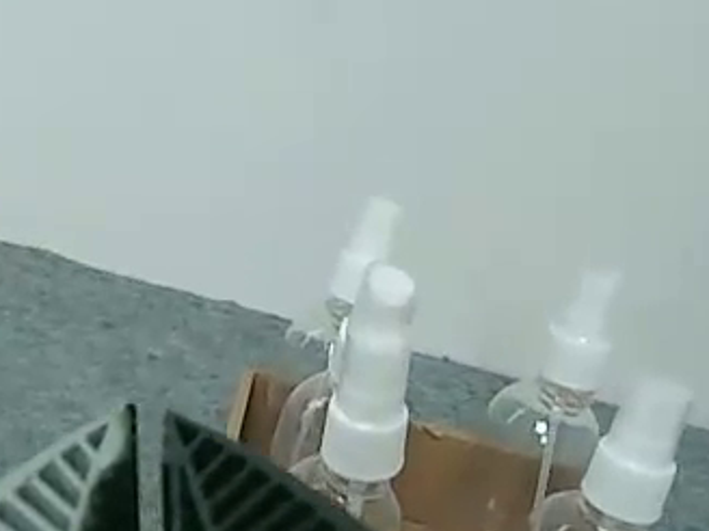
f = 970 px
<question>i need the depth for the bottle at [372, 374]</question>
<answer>289 millimetres</answer>
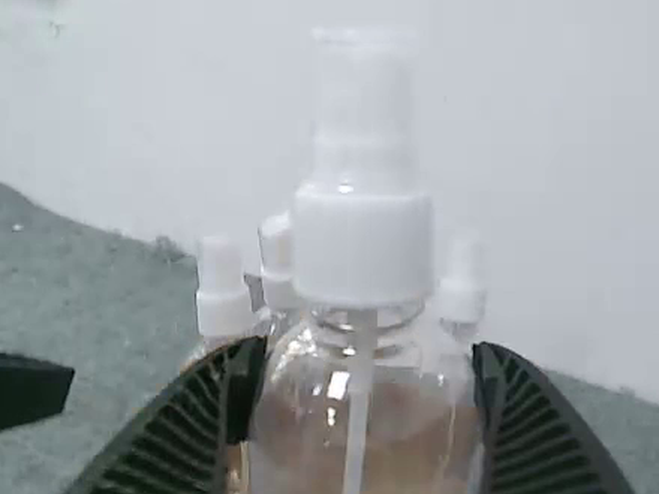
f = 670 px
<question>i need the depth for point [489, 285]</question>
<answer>492 millimetres</answer>
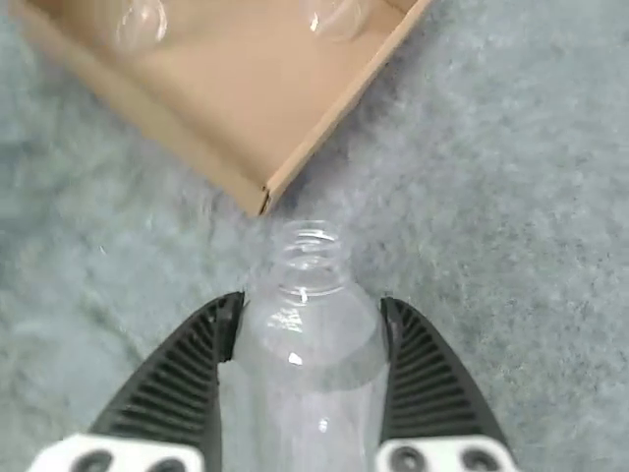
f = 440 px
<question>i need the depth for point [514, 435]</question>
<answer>250 millimetres</answer>
